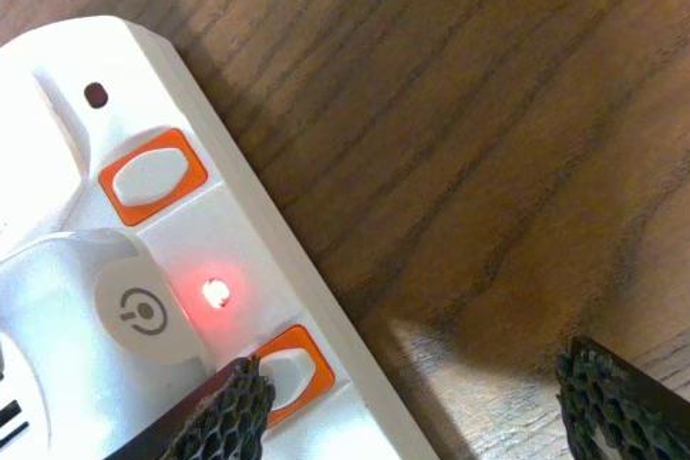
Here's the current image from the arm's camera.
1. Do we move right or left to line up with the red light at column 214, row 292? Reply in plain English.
Pretty sure it's left.
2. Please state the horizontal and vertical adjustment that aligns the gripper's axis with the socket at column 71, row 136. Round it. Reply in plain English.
Approximately 0.08 m left and 0.04 m up.
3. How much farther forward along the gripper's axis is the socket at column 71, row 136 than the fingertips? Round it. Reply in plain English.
I'd say 0.03 m.
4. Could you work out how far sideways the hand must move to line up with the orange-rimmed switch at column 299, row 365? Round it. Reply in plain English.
0.02 m left.
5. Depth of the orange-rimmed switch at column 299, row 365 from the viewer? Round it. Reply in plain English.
Maybe 0.10 m.
